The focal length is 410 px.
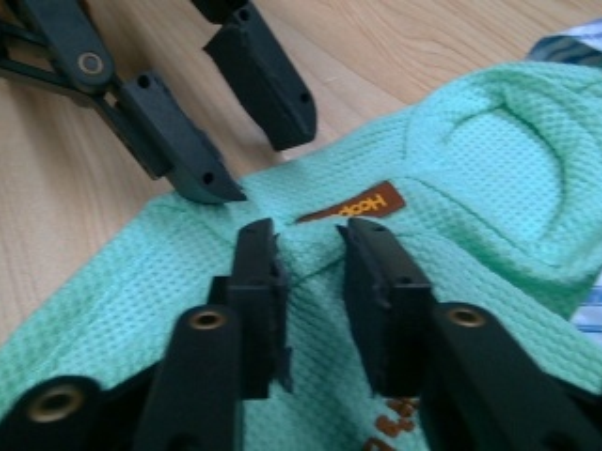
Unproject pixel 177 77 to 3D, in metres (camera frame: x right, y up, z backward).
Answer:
(-0.047, 0.057, -0.154)

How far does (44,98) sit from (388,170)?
127 mm

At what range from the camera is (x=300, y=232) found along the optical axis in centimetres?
9.8

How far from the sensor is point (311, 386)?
3.30 inches

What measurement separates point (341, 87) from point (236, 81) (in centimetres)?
5.0

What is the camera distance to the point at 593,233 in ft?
0.375

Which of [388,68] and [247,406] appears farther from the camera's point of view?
[388,68]

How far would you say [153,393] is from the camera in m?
0.050

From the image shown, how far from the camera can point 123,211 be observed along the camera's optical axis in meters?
0.123

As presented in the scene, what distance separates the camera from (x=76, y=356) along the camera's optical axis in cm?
8.6

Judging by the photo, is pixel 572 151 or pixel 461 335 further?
pixel 572 151

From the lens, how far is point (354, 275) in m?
0.085

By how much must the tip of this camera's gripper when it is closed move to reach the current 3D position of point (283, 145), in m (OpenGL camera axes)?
(-0.008, 0.031, -0.015)

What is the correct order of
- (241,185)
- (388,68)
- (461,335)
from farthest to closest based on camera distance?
(388,68) > (241,185) > (461,335)

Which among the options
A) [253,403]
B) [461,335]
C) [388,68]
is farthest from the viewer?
[388,68]

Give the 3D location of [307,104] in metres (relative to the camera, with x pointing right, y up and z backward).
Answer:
(0.002, 0.035, -0.119)

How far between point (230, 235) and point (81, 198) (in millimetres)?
58

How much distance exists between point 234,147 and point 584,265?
0.348 ft

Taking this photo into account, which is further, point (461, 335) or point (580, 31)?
point (580, 31)

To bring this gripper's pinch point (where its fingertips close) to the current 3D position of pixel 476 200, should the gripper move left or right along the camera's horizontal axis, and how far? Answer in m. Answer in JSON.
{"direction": "right", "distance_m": 0.048}

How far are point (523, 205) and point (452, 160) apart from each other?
25mm

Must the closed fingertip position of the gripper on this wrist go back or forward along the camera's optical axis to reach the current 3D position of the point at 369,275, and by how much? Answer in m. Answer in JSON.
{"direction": "back", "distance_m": 0.037}

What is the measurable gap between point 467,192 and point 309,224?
49mm

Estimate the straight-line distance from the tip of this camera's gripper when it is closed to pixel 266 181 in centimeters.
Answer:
2.7

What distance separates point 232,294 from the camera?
0.222ft

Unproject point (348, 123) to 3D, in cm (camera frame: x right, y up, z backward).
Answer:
(1.7, 3.7, -14.7)

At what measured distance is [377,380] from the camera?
7.2 cm
